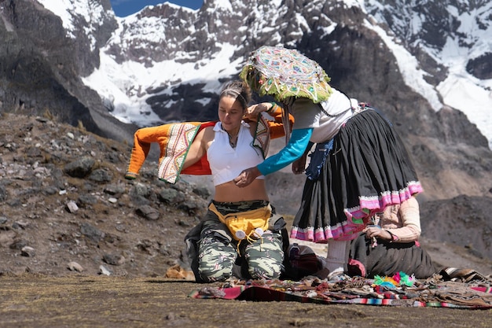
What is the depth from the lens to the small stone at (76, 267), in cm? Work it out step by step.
Opposite edges: (67, 265), (83, 268)
Real span parallel to the image plane ~ 21.6 cm
Apparent span = sqrt((83 - 67)**2 + (268 - 265)**2) = 16 px
Focal length ~ 590 px
Distance from the camera = focal length * real span / apparent span = 590 * 21.6 / 16 = 796.5 cm
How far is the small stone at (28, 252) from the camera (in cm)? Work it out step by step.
Opposite edges: (20, 251), (35, 251)
Real span parallel to the image plane ~ 18.5 cm
Apparent span = 35 - 20 = 15 px
Distance from the camera = focal length * real span / apparent span = 590 * 18.5 / 15 = 727.7 cm
